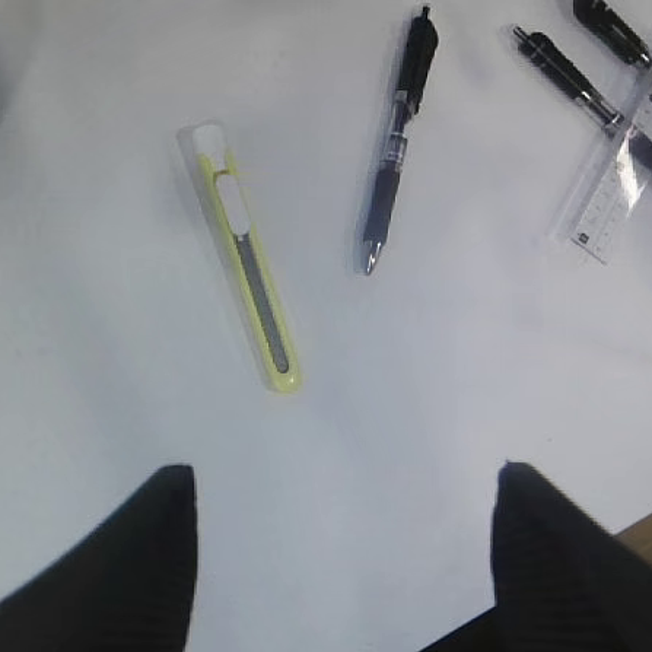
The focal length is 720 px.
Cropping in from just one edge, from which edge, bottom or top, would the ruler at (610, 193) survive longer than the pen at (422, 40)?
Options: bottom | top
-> top
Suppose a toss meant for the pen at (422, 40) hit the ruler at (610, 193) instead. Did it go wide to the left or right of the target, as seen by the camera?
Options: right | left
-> right
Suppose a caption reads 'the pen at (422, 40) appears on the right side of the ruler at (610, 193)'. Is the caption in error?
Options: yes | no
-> yes
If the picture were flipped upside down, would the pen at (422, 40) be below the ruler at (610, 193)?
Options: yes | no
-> yes
